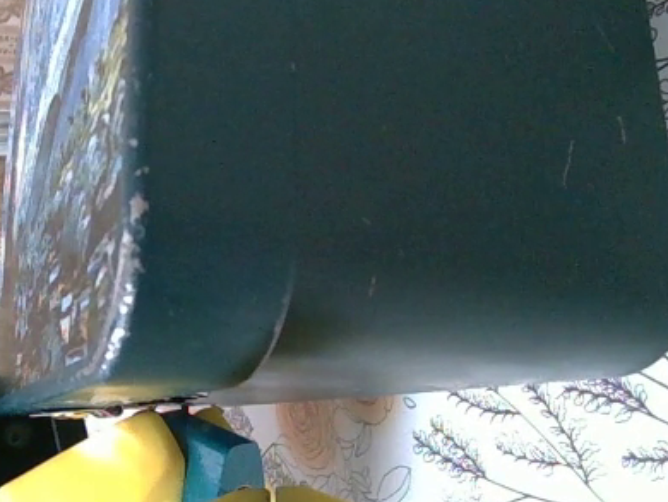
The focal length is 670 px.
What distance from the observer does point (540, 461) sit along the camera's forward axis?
14.3cm

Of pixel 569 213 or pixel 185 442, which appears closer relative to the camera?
pixel 569 213

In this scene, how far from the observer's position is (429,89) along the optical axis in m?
0.073

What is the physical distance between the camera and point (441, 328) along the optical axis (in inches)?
2.82

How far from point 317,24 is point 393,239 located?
0.022 meters

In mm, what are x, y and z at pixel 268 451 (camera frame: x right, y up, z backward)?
(-25, -76, -252)

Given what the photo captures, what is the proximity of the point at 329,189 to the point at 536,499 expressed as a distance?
11.0cm

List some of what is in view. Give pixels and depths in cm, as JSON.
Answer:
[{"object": "teal padlock", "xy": [220, 458], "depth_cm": 11.4}]

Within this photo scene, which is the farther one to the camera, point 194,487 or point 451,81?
point 194,487

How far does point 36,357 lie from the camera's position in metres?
0.092

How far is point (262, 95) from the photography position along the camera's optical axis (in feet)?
0.203

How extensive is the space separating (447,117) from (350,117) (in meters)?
0.013

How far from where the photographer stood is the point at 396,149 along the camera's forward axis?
2.68 inches

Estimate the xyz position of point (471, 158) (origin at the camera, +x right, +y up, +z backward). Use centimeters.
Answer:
(1.5, 1.0, -7.4)

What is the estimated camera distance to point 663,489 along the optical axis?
0.121 metres

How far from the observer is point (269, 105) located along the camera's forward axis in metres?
0.062

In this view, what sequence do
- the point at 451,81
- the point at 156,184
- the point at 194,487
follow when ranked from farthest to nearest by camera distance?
the point at 194,487 → the point at 451,81 → the point at 156,184
